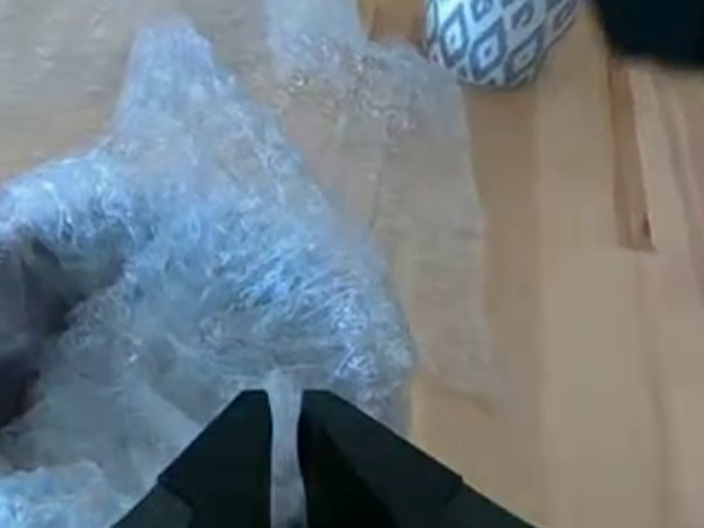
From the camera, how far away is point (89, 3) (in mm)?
362

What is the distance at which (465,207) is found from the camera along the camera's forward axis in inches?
12.34

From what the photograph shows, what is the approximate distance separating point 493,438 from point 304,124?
16.4 cm

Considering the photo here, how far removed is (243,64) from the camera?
349 mm

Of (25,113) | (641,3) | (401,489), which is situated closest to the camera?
(401,489)

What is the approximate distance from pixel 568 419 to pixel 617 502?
3.0 centimetres

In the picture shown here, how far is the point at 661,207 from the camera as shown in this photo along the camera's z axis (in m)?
0.336

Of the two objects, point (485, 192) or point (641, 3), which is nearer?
point (641, 3)

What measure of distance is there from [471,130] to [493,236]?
0.066m

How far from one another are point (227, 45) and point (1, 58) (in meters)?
0.111

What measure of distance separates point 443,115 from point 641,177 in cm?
9.2

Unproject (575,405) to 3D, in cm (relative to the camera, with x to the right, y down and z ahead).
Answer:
(7.5, 4.9, 25.9)

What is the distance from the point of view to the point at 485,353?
0.872ft

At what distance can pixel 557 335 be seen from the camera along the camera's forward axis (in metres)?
0.278

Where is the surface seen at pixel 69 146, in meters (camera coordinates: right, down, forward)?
(-0.121, -0.051, 0.292)

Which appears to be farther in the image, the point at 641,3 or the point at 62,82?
the point at 62,82

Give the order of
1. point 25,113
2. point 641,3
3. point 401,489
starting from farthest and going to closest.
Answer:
point 25,113 > point 641,3 > point 401,489

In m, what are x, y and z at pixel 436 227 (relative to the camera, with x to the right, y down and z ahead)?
(0.033, -0.015, 0.302)

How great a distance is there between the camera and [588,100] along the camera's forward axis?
0.381 m

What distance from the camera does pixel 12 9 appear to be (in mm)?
347

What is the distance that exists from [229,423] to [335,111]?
0.267 m

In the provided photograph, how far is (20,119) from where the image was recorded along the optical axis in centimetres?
29.8
